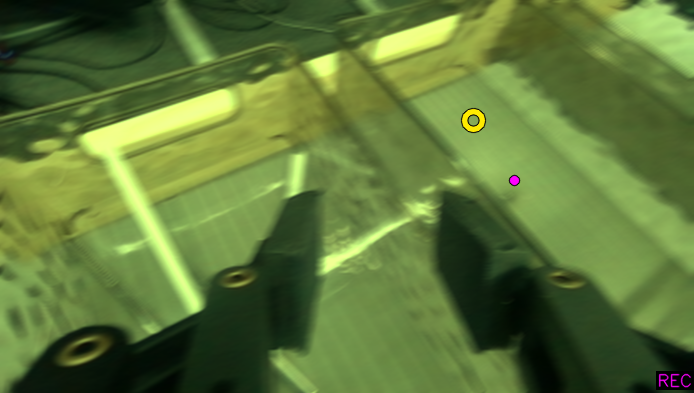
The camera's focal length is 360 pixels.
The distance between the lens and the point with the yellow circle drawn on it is two hundred ninety millimetres.
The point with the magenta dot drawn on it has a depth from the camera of two hundred sixty-two millimetres.
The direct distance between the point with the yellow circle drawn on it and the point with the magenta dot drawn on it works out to sixty-one millimetres.
